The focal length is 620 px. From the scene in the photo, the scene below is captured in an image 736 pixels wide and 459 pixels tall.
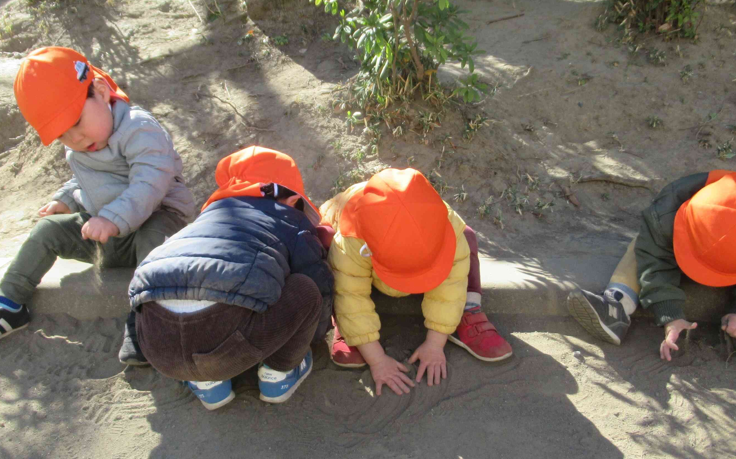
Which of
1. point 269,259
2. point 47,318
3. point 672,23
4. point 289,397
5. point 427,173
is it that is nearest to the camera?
point 269,259

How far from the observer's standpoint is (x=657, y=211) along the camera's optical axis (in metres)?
2.68

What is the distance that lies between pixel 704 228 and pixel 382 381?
1383mm

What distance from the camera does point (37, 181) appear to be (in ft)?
12.6

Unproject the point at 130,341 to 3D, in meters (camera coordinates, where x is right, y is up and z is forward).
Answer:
(-0.96, -0.45, 2.47)

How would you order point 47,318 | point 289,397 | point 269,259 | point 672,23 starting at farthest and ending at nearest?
point 672,23
point 47,318
point 289,397
point 269,259

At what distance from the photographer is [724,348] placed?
8.52ft

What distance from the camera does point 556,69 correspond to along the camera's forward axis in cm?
432

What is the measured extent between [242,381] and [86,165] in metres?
1.23

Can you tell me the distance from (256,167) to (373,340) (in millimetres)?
836

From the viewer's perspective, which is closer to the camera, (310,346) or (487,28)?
(310,346)

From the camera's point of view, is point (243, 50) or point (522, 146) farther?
point (243, 50)

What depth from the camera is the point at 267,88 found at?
4.21 meters

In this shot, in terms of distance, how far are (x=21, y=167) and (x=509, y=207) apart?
308cm

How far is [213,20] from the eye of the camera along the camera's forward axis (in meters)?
4.83

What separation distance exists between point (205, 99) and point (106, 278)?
1.74m

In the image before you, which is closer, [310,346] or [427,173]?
[310,346]

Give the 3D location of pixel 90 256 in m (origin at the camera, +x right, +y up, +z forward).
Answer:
(-1.32, -0.13, 2.89)

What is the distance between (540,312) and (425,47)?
1538 mm

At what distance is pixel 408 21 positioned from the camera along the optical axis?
133 inches

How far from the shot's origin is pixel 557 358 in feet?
8.45

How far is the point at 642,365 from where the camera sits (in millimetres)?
2536

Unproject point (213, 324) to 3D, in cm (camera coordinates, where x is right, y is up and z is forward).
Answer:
(-47, -29, 187)
